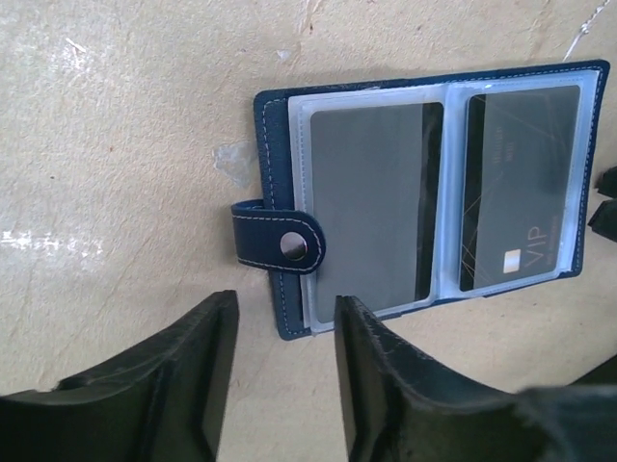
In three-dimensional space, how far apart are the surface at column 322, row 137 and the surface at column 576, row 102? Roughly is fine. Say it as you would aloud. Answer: twelve centimetres
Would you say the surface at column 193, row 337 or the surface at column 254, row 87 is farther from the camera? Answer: the surface at column 254, row 87
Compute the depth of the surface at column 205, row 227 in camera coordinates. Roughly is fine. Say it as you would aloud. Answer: sixteen centimetres
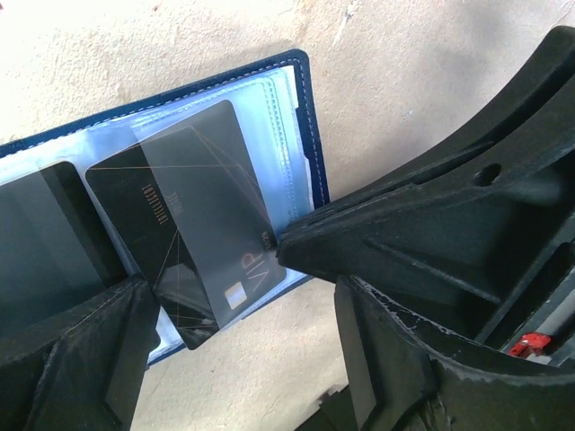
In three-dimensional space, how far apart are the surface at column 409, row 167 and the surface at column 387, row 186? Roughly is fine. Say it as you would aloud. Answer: one centimetre
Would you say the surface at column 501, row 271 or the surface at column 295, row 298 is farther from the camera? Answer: the surface at column 295, row 298
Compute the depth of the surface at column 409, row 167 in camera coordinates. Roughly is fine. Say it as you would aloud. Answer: fourteen centimetres
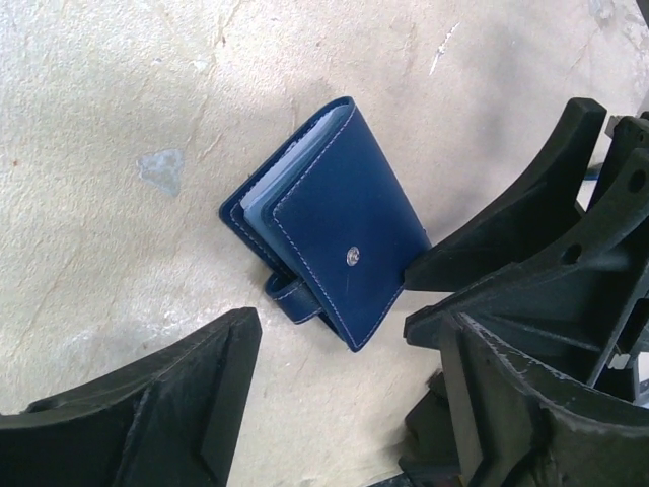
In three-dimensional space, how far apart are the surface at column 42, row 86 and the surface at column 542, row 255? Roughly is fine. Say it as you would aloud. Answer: eighteen centimetres
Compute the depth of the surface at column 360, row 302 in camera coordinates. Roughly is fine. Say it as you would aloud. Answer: twenty-one centimetres
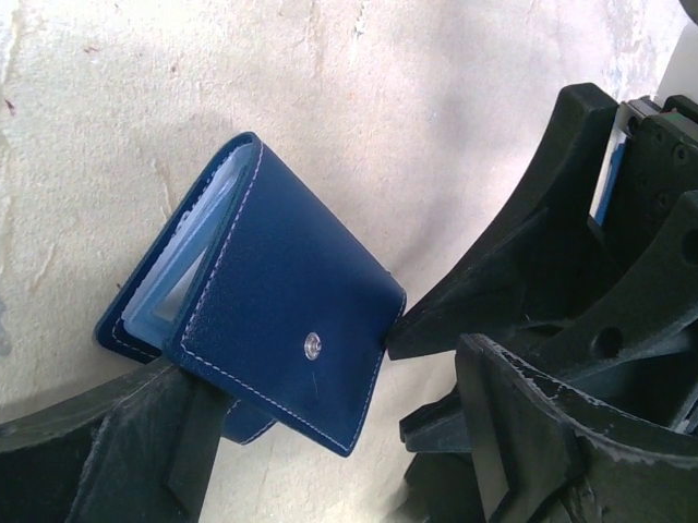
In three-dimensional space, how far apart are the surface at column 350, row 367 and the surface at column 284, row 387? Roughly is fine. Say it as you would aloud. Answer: four centimetres
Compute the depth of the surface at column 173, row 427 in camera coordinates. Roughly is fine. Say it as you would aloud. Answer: ten centimetres
